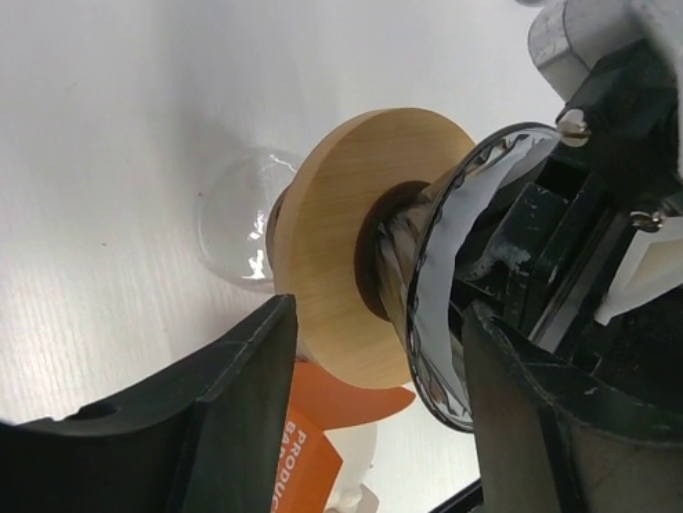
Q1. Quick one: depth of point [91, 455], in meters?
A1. 0.048

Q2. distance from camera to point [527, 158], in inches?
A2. 6.5

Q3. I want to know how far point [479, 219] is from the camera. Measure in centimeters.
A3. 15.8

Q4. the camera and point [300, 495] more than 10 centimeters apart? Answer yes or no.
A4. Yes

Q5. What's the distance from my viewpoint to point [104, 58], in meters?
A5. 0.284

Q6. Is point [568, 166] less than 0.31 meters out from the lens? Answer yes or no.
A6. Yes

